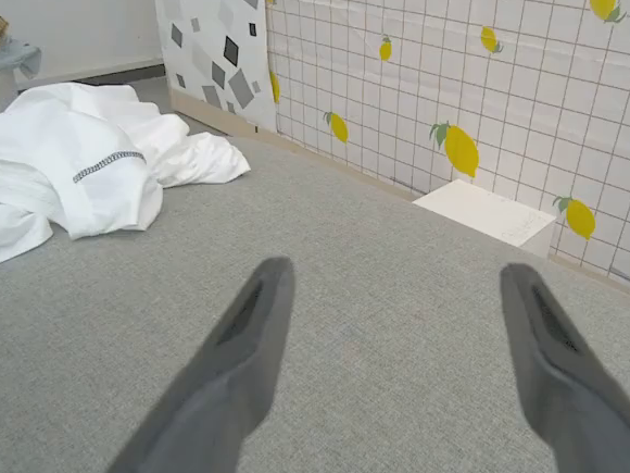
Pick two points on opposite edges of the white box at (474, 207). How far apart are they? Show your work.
Physical size: about 23.4 cm
Opposite edges: (431, 191), (551, 237)
Size in pixels = sqrt((551 - 431)^2 + (237 - 191)^2) = 129 px
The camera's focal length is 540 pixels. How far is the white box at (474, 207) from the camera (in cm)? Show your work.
Distance from the camera = focal length * physical size / size in pixels = 540 * 23.4 / 129 = 98.0 cm
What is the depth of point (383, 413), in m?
0.282
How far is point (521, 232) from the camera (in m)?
0.912
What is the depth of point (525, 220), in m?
0.947
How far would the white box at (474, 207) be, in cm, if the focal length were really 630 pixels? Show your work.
Distance from the camera = focal length * physical size / size in pixels = 630 * 23.4 / 129 = 114.3 cm
